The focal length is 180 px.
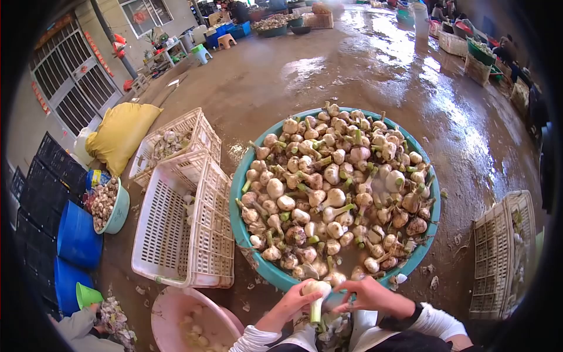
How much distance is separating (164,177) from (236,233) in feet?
1.770

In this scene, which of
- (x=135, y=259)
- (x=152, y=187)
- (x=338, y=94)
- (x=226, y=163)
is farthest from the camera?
(x=338, y=94)

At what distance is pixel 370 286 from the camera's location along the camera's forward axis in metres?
0.264

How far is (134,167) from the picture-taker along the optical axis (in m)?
0.857

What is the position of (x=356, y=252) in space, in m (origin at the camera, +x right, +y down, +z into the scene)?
(0.213, 0.233, 0.436)

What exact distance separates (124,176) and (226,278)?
1.669m

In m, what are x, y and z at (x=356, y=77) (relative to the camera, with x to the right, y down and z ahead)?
(0.612, -0.743, 1.218)

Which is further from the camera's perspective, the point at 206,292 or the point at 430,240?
the point at 206,292

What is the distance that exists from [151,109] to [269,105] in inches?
61.29

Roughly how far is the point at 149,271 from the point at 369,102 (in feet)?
5.091

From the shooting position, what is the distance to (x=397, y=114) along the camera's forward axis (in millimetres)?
919

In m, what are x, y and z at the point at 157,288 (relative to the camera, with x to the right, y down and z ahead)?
(-0.707, 0.687, 0.682)

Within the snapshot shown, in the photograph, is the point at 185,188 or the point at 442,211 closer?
the point at 442,211

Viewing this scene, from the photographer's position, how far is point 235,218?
564 mm

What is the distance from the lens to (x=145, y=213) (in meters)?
0.620

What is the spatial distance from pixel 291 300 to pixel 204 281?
0.339 meters

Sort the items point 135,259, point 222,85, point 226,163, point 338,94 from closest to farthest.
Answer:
point 135,259 → point 226,163 → point 338,94 → point 222,85

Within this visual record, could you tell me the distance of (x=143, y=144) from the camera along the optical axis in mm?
1000

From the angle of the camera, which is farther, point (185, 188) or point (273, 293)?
point (185, 188)

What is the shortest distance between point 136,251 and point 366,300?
83.0 centimetres

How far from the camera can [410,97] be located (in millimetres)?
984

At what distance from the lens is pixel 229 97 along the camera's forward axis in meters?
1.489

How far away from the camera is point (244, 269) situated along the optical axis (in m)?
0.659
